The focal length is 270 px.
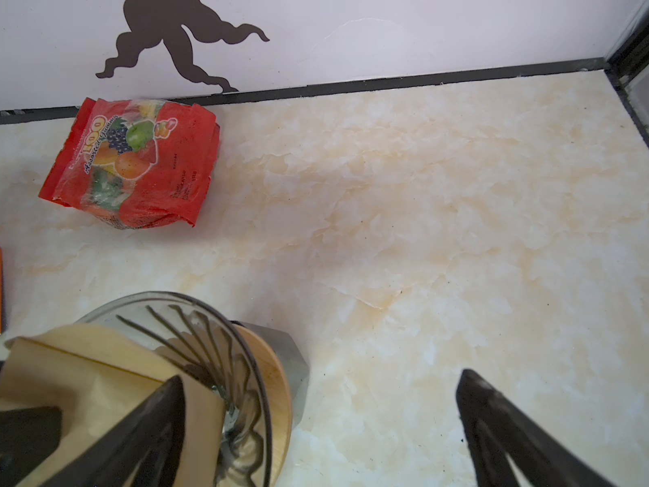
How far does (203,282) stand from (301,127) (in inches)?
8.45

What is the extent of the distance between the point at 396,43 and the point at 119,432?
440mm

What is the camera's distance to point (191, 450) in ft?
0.324

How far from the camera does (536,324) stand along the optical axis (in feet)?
0.842

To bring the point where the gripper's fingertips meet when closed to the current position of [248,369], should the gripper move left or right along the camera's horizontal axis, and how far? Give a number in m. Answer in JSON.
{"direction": "left", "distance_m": 0.027}

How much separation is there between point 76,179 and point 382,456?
39.7cm

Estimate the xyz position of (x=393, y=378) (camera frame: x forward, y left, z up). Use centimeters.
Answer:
(25.0, -6.1, -11.2)

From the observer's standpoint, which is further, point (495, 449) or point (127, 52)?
point (127, 52)

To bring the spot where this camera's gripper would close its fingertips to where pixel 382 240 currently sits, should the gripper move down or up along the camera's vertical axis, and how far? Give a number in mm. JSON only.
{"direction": "up", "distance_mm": 50}

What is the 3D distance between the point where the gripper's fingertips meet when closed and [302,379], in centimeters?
17.4

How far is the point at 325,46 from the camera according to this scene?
35.8 cm

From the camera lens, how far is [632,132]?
0.316 m

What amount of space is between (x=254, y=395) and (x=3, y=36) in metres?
0.537

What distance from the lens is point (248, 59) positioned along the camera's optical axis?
36.9 centimetres

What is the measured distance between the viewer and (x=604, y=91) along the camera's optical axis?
13.27 inches

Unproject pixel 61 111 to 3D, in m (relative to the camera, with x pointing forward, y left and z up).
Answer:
(0.418, 0.418, 0.196)

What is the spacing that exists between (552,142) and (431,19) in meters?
0.204

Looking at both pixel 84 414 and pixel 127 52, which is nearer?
pixel 84 414

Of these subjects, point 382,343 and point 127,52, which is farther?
point 127,52

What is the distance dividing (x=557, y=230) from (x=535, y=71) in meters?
0.234

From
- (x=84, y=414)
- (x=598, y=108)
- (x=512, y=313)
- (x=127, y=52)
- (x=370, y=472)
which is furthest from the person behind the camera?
(x=127, y=52)

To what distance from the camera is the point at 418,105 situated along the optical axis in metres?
0.349

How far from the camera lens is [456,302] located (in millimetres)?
268

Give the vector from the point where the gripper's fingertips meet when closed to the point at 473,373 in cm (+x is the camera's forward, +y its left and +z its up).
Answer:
(-0.5, -5.1, 0.6)

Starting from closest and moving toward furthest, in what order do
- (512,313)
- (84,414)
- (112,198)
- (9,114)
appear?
(84,414) < (512,313) < (112,198) < (9,114)

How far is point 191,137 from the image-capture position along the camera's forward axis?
298 mm

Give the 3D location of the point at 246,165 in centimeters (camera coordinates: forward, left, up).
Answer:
(33.7, 9.9, 9.2)
